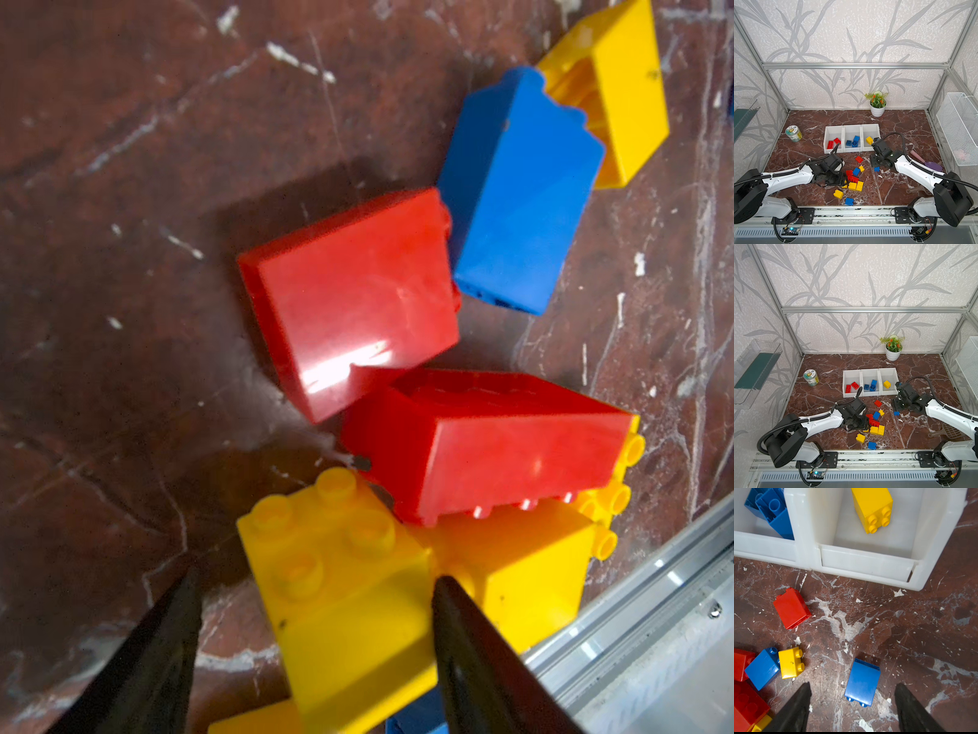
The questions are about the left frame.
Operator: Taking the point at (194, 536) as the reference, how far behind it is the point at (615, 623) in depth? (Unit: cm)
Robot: Approx. 13.9cm
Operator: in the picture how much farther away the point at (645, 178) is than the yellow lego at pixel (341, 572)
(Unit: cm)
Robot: Approx. 5.9cm
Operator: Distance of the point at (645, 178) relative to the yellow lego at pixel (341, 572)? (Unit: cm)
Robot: Approx. 14.2cm
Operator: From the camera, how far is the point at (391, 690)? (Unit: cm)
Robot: Approx. 8.9cm
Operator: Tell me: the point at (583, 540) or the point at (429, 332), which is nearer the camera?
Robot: The point at (429, 332)
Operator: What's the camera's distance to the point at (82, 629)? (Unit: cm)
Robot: Approx. 8.3cm
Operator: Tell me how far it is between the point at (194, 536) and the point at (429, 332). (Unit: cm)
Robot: Approx. 6.8cm
